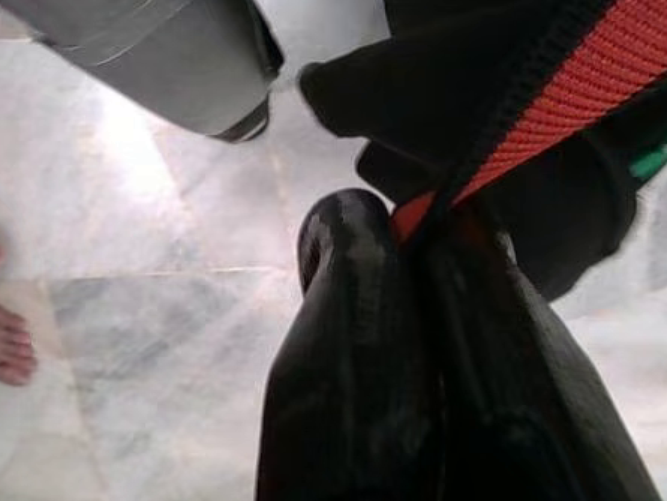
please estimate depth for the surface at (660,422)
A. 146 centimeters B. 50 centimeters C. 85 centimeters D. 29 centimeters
C
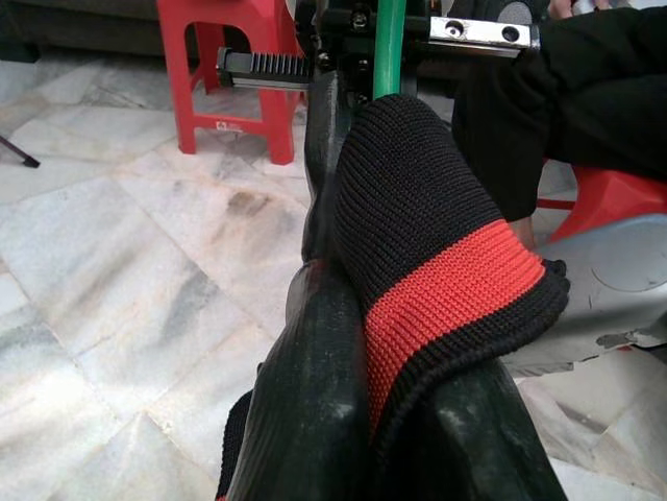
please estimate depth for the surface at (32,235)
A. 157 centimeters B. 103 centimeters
B
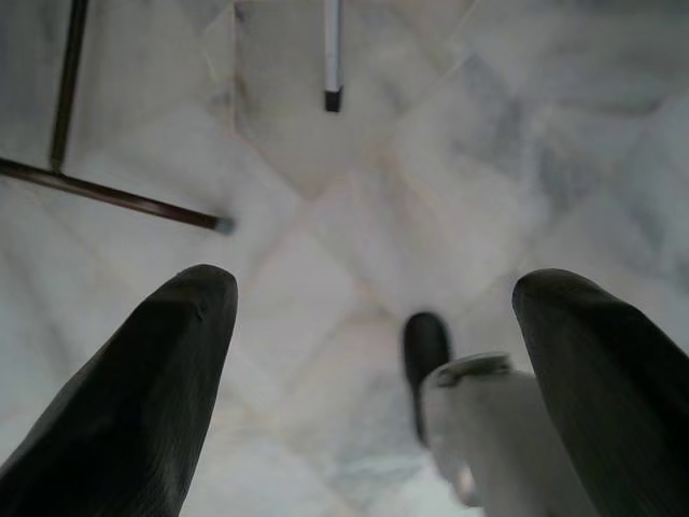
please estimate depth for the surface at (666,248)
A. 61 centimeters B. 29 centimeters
A
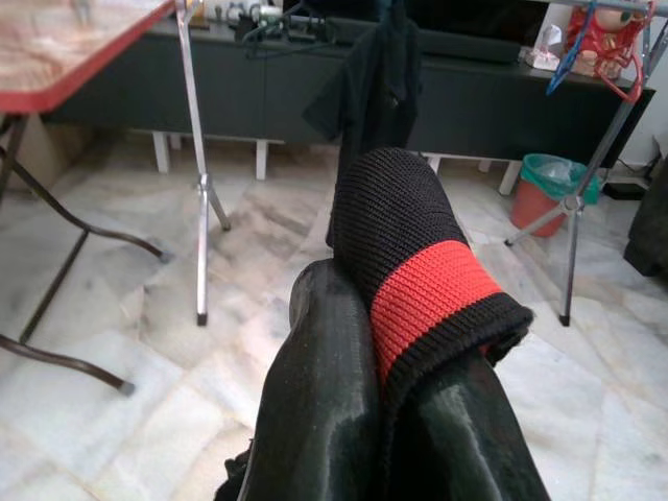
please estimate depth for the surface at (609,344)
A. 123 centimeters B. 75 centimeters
A
